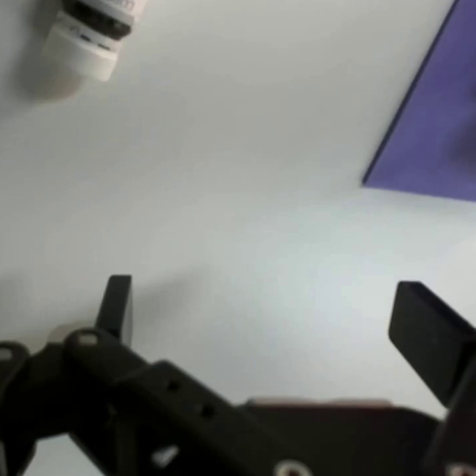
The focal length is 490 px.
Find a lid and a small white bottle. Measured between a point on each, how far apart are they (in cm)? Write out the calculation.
Lid: at (76, 47), depth: about 14.3 cm
Small white bottle: at (94, 24), depth: about 14.0 cm
Offset across the image: about 0.8 cm
Depth offset = 14.3 - 14.0 = 0.3 cm
Straight-line distance = sqrt(offset across the image^2 + depth offset^2) = sqrt(0.8^2 + 0.3^2) = 0.9 cm
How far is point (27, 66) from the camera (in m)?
0.163
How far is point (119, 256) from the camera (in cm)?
22.1
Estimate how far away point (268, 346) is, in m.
0.297
